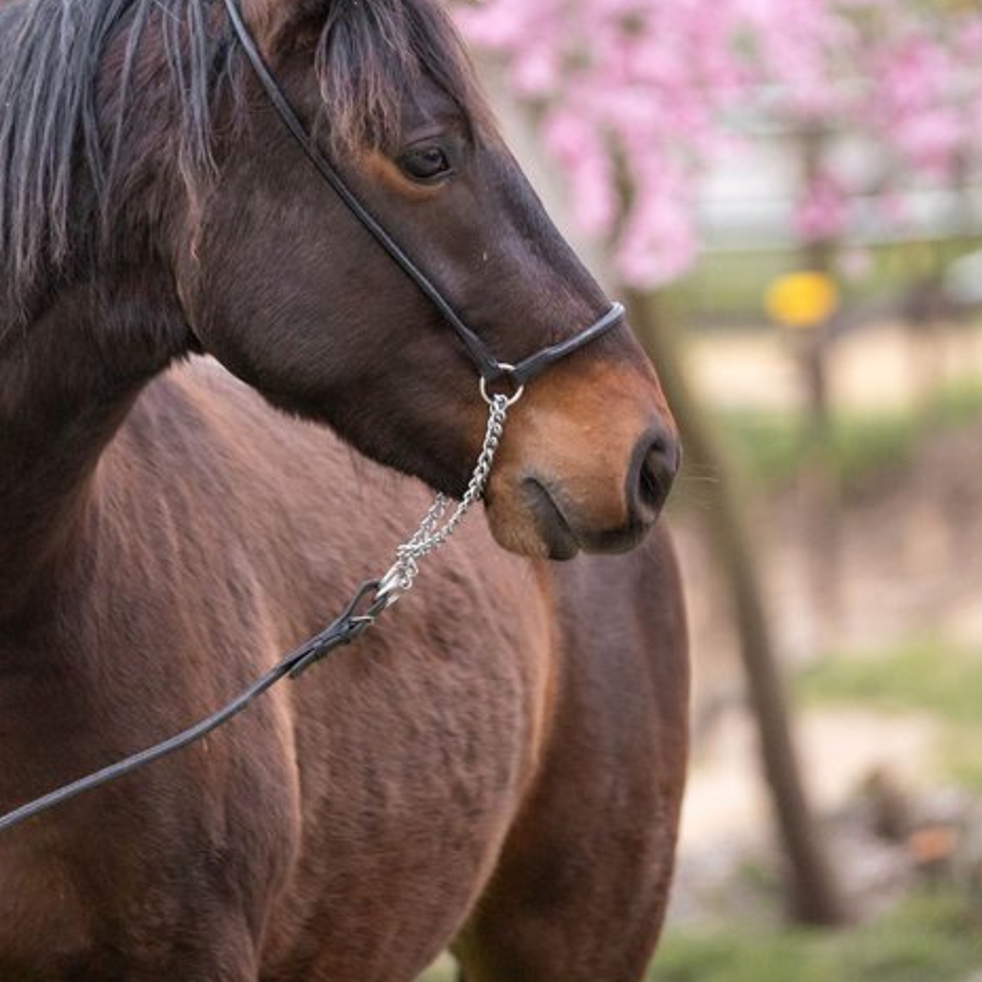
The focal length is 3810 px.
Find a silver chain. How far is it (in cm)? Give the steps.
Location: (444, 510)
Endpoints: (376, 615), (518, 389)
Size in pixels = sqrt((518 - 376)**2 + (615 - 389)**2) = 267 px
Real size ~ 23.0 cm
Depth = focal length * real size / size in pixels = 3810 * 23.0 / 267 = 328.2 cm
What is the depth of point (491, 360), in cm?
323.5
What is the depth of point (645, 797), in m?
4.397
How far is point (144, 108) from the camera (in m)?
3.272
